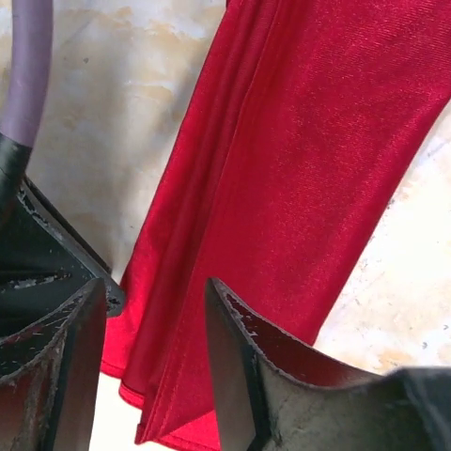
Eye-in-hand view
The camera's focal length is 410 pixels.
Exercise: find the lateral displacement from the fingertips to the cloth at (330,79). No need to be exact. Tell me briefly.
The TCP must translate sideways to align with the cloth at (330,79), by 7 centimetres right.
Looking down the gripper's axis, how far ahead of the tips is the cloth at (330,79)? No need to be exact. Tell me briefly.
The gripper's remaining advance to be level with the cloth at (330,79) is 6 centimetres.
